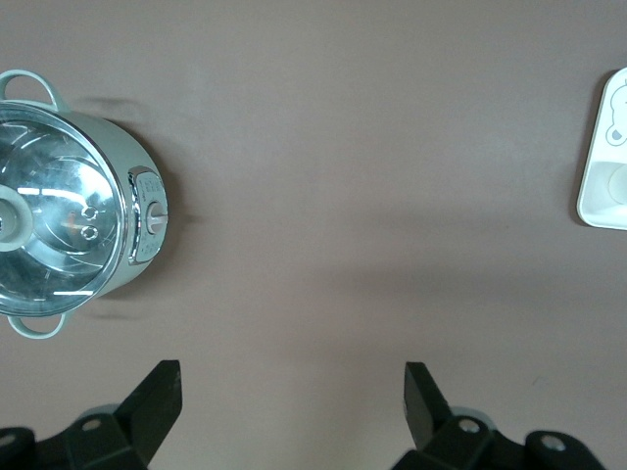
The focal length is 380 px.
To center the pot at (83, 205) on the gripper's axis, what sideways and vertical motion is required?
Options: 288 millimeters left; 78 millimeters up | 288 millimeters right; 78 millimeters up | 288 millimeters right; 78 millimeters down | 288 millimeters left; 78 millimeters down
288 millimeters left; 78 millimeters up
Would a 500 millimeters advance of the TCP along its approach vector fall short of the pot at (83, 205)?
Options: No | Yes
No
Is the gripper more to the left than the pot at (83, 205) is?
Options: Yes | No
No
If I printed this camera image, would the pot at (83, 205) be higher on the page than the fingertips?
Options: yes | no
yes
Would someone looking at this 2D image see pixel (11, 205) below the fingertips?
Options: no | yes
no
